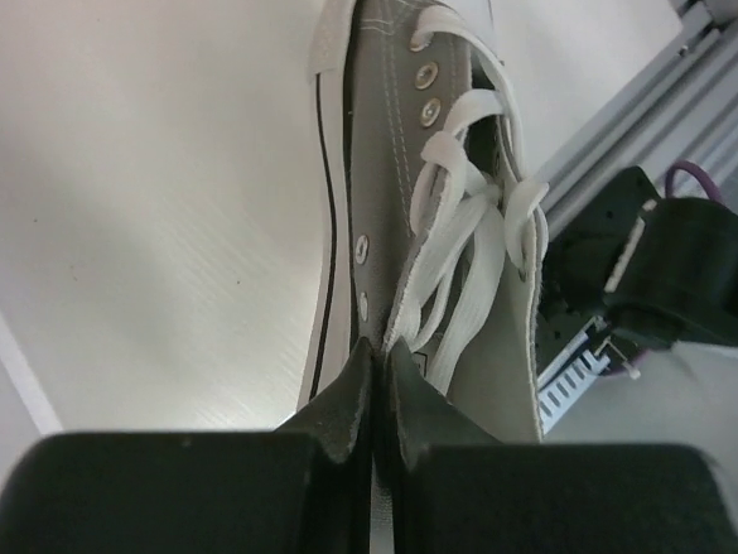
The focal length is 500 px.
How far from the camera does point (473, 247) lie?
0.146 meters

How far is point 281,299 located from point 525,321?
0.221 meters

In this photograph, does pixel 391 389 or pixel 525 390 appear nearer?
pixel 391 389

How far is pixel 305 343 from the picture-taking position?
0.345 metres

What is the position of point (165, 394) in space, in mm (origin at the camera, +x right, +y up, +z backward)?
(-132, -76, -322)

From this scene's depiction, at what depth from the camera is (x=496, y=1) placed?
363 mm

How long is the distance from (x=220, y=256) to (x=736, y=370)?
48.6cm

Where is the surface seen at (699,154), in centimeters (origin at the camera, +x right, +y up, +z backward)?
(29.2, 10.8, -42.4)

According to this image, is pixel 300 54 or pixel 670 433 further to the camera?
pixel 670 433

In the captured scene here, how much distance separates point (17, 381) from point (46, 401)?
20 millimetres

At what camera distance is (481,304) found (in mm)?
145

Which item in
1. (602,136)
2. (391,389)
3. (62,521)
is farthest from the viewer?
(602,136)

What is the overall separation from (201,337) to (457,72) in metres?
0.249

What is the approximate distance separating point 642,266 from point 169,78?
30.4 cm

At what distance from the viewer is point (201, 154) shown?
1.039ft

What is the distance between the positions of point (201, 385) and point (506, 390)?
0.789 feet

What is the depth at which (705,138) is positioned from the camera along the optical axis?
1.397ft

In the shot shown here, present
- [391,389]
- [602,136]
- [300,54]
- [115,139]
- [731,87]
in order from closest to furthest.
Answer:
[391,389]
[115,139]
[300,54]
[602,136]
[731,87]

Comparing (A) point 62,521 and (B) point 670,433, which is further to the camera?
(B) point 670,433

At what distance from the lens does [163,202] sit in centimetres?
31.3

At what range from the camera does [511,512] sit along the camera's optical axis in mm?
31

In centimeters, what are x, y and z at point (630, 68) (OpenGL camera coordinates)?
(21.6, 17.2, -40.1)

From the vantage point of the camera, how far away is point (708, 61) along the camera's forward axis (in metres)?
0.425
